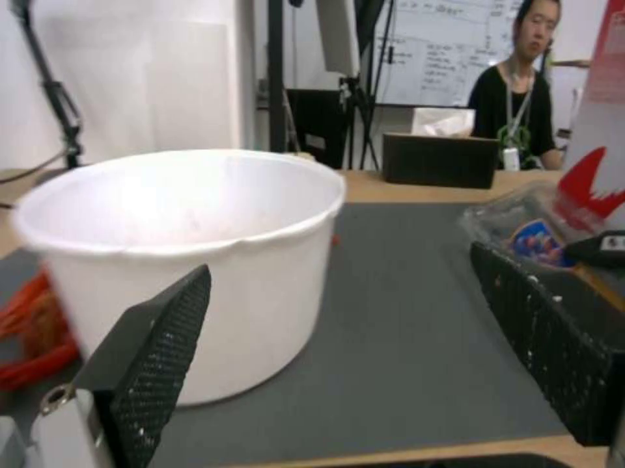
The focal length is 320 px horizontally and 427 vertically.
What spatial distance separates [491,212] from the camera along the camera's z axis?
37.4cm

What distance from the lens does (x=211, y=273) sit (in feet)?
0.53

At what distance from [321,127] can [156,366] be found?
254.0cm

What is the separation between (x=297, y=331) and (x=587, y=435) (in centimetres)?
17.0

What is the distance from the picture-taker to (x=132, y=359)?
7.2 centimetres

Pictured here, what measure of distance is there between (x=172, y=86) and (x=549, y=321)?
2.300 feet

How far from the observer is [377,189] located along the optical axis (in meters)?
0.65

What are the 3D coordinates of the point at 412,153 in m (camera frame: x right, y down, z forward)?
(0.208, -0.132, 0.661)

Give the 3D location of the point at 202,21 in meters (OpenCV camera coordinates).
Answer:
(-0.231, -0.340, 0.659)

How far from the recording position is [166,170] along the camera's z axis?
0.33 m

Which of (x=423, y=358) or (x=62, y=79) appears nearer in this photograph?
(x=423, y=358)

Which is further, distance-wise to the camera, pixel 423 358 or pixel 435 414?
pixel 423 358

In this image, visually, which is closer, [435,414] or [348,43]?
[435,414]

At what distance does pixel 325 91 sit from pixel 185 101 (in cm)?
196.0

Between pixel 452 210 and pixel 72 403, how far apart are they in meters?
0.56

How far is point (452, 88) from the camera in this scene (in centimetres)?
252.8

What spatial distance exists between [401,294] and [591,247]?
163 millimetres

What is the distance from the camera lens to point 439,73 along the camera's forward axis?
247.5cm

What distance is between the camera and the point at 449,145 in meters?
0.65

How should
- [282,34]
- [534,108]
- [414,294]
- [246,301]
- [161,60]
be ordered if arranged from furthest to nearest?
[534,108], [282,34], [161,60], [414,294], [246,301]

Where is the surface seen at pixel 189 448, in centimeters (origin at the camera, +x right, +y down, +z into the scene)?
(-6.9, 8.9, 17.8)

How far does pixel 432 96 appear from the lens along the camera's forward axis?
2.53 meters

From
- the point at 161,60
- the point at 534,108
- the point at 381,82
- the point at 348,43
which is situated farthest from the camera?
the point at 381,82
